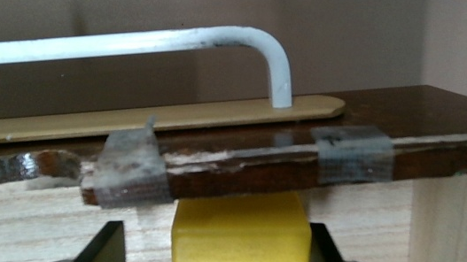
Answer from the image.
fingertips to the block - 46 mm
